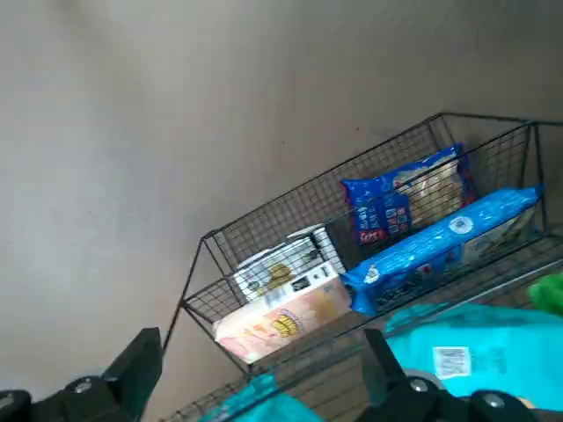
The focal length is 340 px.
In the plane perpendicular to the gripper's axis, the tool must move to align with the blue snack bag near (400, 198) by 17.8cm right and 3.6cm up.
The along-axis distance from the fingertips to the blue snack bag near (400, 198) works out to 34.5cm.
